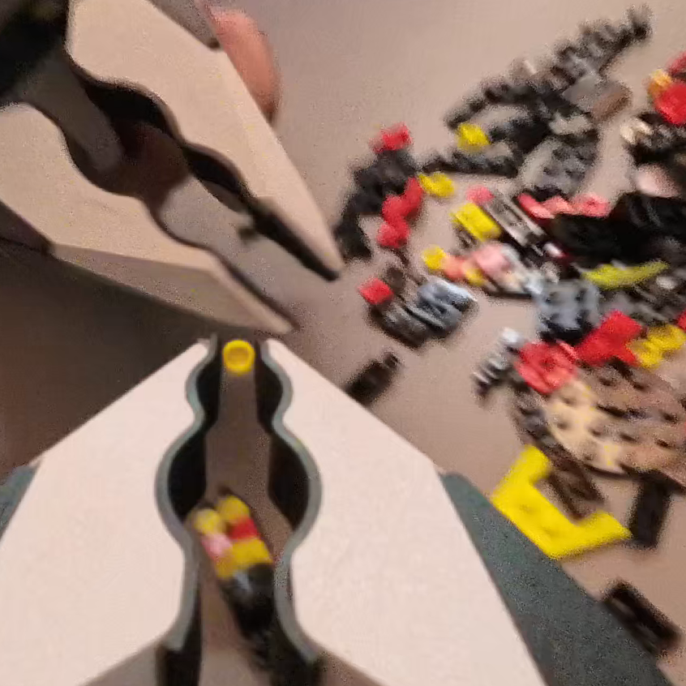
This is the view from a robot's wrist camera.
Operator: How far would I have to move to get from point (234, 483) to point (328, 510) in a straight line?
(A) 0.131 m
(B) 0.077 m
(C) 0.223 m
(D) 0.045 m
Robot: (A)
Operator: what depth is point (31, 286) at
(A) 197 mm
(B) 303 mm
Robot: (B)
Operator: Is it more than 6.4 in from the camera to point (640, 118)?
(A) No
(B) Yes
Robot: (B)
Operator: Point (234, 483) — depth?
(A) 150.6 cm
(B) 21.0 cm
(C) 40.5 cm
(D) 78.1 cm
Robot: (B)
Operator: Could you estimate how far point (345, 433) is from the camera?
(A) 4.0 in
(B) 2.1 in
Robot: (A)
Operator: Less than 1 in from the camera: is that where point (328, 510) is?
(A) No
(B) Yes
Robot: (A)
